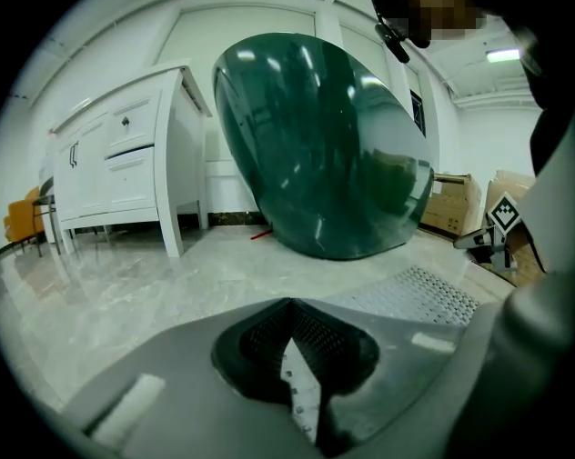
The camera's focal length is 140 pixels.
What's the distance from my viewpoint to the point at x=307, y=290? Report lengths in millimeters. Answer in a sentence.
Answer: From the lens, the point at x=307, y=290 is about 338mm away.
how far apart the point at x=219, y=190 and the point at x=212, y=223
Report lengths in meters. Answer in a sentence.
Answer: The Euclidean distance from the point at x=219, y=190 to the point at x=212, y=223 measures 0.23m.
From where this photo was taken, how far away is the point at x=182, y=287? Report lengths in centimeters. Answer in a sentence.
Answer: The point at x=182, y=287 has a depth from the camera of 30cm.
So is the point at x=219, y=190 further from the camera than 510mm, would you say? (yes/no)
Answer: yes
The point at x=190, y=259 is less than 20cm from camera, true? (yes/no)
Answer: no
